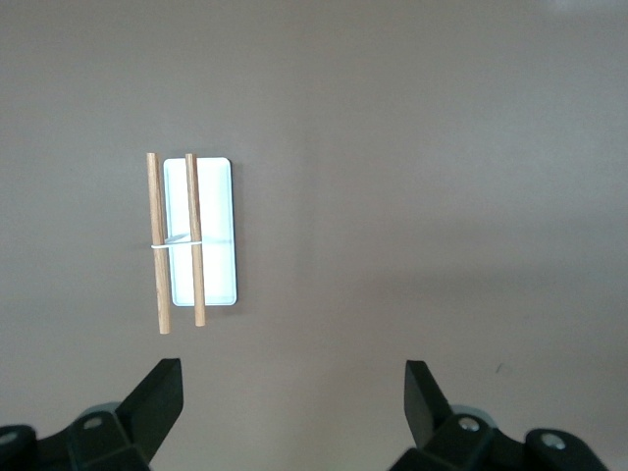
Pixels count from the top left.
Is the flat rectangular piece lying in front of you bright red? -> No, the flat rectangular piece is white with a pale bluish tint.
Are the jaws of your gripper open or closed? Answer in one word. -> Open
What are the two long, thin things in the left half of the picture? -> Two wooden sticks
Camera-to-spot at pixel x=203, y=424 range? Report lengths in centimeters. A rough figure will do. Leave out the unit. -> 67
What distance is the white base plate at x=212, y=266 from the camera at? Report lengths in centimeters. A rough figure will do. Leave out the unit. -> 62
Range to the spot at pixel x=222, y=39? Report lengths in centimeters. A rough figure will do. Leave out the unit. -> 59
